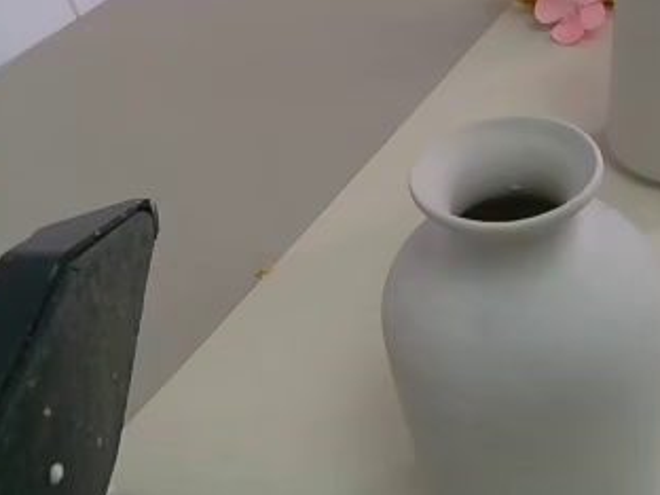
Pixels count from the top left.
The real-world distance between the spot at column 303, row 229 and the spot at column 3, row 7 is approximately 42.8 cm.
Measured in 3D, the distance from the spot at column 489, row 26 to the spot at column 468, row 5 is 3.8 cm.
Measured from the camera, the spot at column 123, row 9 is 75.6 cm away.
Checking the spot at column 303, row 229 against the spot at column 468, row 5, the farther from the camera turns out to be the spot at column 468, row 5.
Comparing how far the spot at column 278, row 426 and the spot at column 489, row 26 are from the camera, the nearer is the spot at column 278, row 426.
The distance of the spot at column 123, row 9 from the spot at column 278, row 426 is about 53.9 cm.
Of the spot at column 3, row 7 and the spot at column 341, row 168, the lower depth value goes to the spot at column 341, row 168.
